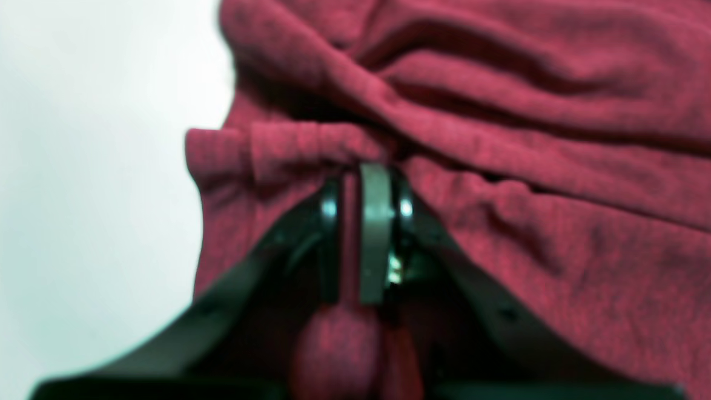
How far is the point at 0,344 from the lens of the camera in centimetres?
12.5

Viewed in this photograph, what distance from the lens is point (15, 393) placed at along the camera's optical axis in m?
0.122

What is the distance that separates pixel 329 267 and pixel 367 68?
0.070 metres

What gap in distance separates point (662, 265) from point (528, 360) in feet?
0.286

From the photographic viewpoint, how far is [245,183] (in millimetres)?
111

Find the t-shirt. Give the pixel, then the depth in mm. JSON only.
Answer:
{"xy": [539, 138], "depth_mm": 111}

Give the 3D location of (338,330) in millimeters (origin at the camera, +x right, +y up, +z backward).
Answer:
(-5, -43, -106)

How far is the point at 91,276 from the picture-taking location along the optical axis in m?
0.123

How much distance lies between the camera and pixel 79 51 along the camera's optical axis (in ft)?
0.439

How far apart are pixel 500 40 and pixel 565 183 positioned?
52 mm

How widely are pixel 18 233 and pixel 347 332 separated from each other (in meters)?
0.137

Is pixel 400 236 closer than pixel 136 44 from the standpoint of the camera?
Yes

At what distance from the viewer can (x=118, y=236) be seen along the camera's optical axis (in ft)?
0.404

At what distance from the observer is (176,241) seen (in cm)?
12.0

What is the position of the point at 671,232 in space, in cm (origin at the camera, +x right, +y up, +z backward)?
(9.9, -1.0, -10.1)

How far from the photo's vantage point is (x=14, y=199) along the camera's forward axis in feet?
0.429
